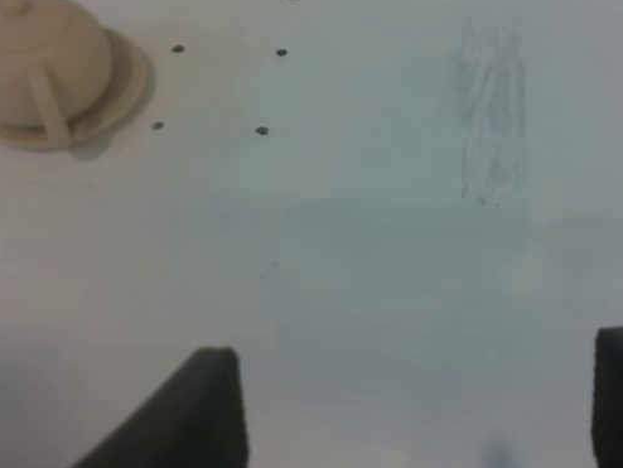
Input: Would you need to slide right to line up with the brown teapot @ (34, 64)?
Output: nope
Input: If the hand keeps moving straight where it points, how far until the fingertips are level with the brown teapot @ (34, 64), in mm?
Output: 325 mm
